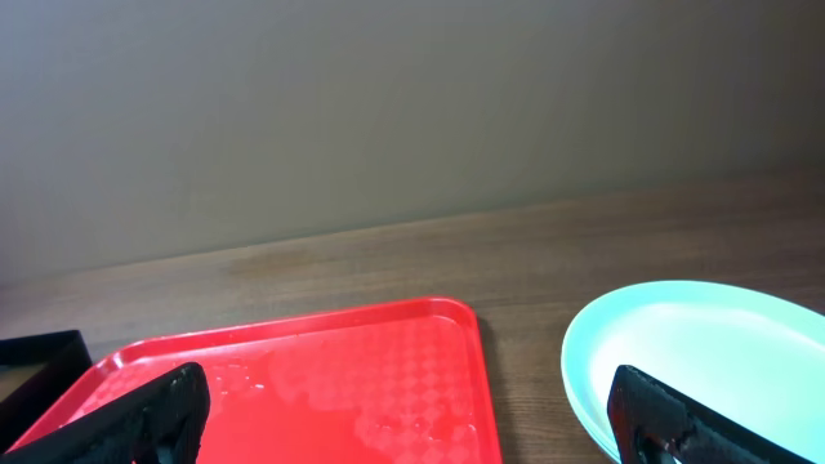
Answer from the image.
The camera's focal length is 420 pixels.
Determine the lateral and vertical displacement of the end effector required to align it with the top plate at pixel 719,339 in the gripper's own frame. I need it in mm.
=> right 234 millimetres, down 134 millimetres
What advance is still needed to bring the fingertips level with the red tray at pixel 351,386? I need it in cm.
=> roughly 19.4 centimetres
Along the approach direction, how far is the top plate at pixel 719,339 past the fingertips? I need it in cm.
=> roughly 18.0 centimetres
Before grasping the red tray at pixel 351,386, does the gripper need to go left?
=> yes
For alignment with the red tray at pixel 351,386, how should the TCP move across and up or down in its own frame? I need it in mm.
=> left 50 millimetres, down 195 millimetres
